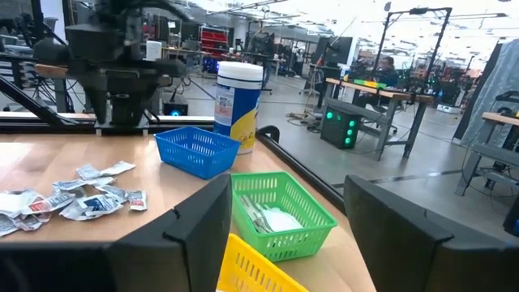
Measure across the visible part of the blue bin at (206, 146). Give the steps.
Real span ~ 18.0 cm
Edge pixels: (155, 134), (232, 164)
Span in pixels = sqrt((232 - 155)**2 + (164 - 134)**2) = 83 px
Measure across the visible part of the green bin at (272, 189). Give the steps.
Real span ~ 16.6 cm
Edge pixels: (232, 174), (314, 252)
Span in pixels = sqrt((314 - 232)**2 + (252 - 174)**2) = 113 px
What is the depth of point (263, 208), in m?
0.445
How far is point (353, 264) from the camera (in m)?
0.371
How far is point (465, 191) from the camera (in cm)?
250.5
